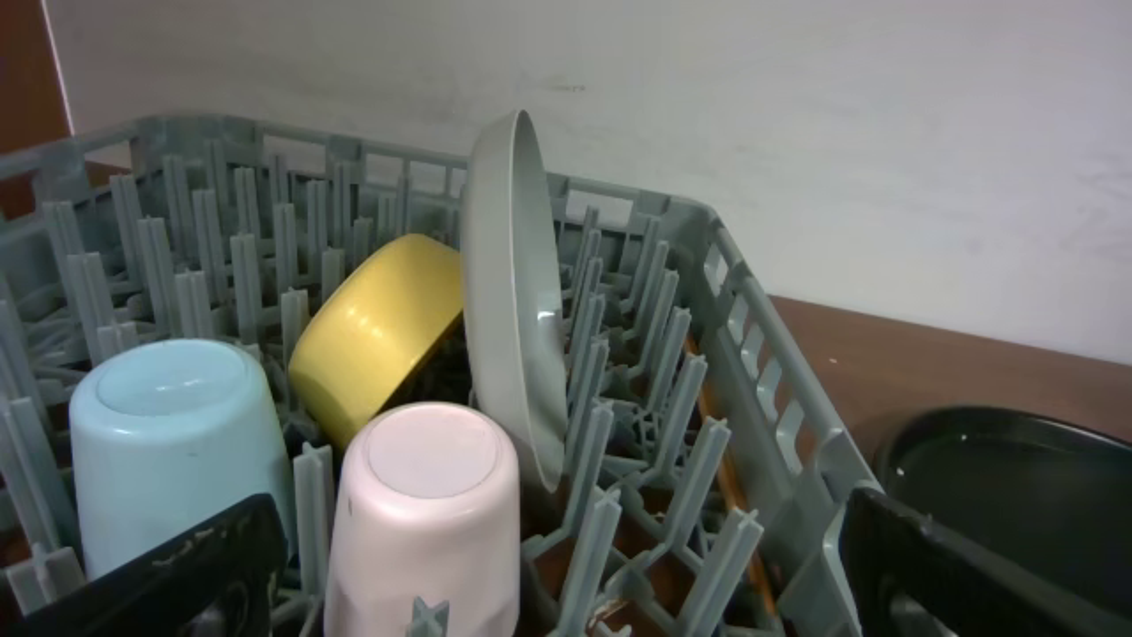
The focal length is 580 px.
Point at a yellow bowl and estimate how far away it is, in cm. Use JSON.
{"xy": [382, 321], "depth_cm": 25.2}
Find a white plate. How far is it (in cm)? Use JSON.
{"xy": [508, 248], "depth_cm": 20.3}
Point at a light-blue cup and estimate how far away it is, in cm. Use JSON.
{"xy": [179, 450], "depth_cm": 18.2}
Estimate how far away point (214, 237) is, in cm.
40.6
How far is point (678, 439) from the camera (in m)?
0.33
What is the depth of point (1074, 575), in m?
0.34
